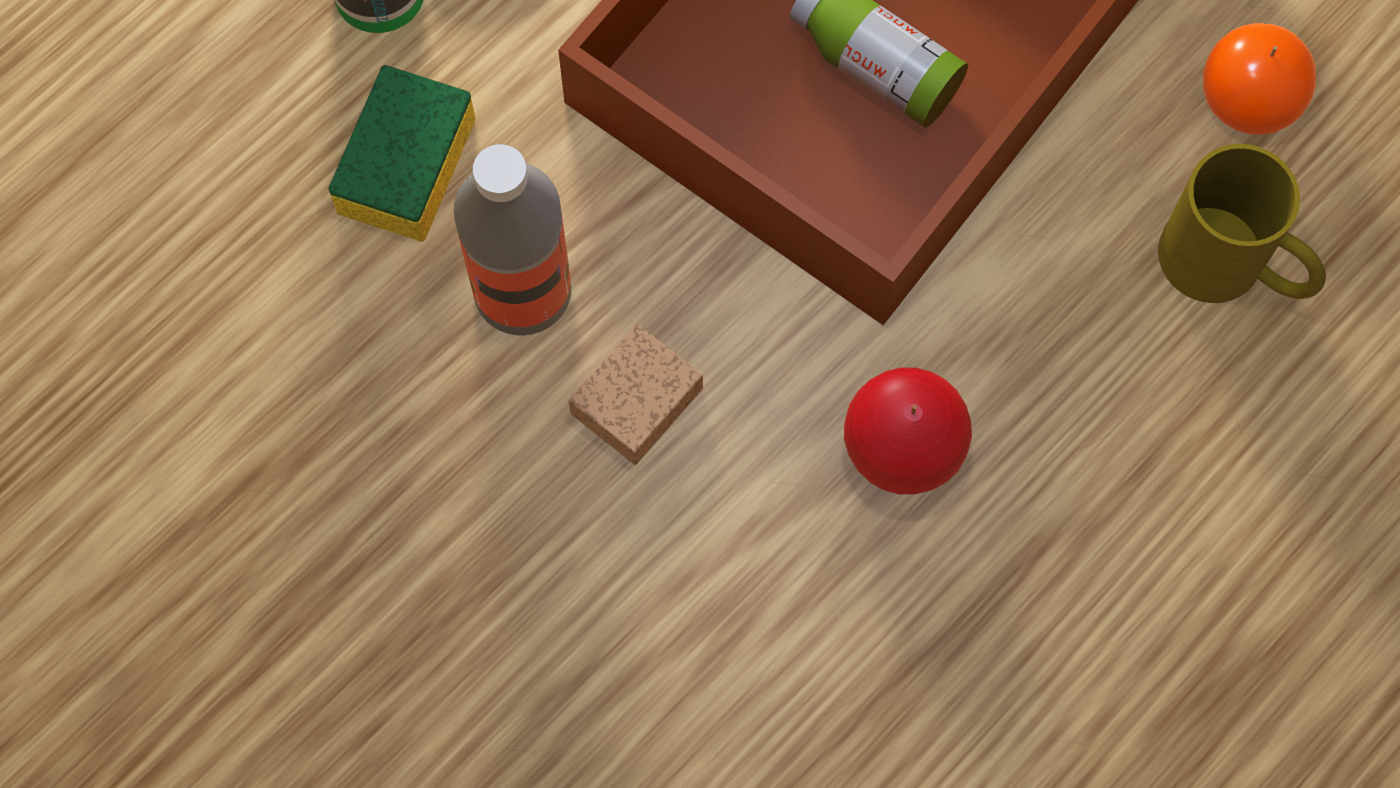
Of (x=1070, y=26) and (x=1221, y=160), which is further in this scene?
(x=1070, y=26)

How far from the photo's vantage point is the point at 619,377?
1405mm

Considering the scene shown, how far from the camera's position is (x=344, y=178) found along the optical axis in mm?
1436

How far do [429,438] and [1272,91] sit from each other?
1.893 ft

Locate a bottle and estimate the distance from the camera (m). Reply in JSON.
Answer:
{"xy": [883, 55], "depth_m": 1.454}

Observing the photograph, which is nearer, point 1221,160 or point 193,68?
point 1221,160

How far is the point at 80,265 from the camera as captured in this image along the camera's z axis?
145.8 centimetres

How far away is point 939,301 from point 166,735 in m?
0.551

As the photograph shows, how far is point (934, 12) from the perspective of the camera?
151.6cm

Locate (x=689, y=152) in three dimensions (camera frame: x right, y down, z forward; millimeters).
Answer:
(-7, -152, 1422)

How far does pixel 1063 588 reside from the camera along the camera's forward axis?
1391 millimetres

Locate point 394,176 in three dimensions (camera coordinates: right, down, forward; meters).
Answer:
(-0.194, -0.138, 1.437)

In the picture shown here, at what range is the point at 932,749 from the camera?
53.46 inches

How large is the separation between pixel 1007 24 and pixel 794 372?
286 millimetres

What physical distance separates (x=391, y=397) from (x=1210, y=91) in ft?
1.841

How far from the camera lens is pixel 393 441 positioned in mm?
1420

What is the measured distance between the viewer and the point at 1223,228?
146.5 centimetres
